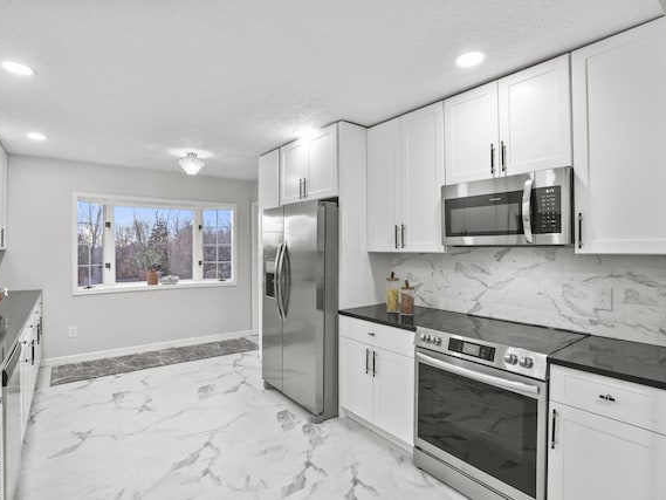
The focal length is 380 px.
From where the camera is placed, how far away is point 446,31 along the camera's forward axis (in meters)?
1.88

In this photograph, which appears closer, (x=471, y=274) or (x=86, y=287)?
(x=471, y=274)

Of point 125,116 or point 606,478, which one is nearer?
point 606,478

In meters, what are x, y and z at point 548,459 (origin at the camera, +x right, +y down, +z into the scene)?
(1.00, 0.97, 1.81)

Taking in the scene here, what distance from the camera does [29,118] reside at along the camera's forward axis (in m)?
2.99

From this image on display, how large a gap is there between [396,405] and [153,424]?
1.89m

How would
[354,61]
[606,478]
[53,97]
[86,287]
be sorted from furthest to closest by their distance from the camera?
[86,287] > [53,97] > [354,61] > [606,478]

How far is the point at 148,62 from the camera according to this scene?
2144 mm

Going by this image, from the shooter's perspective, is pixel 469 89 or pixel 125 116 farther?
pixel 125 116

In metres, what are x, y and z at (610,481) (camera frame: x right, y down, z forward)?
(1.15, 0.96, 1.63)

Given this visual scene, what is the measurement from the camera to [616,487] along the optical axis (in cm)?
161

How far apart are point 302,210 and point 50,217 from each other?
321 centimetres

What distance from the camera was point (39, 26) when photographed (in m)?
1.77

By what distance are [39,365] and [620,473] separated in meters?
4.83

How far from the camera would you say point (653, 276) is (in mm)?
2046

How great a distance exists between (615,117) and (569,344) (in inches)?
45.3

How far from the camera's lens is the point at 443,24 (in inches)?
71.7

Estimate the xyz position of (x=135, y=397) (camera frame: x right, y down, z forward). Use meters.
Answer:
(-1.82, 1.36, 3.45)

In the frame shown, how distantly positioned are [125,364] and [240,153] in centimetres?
277

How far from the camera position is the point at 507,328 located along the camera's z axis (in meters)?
2.40

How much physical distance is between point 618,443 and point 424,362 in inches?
38.5

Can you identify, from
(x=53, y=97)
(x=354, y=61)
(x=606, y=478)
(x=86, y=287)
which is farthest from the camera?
(x=86, y=287)

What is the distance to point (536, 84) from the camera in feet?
7.14
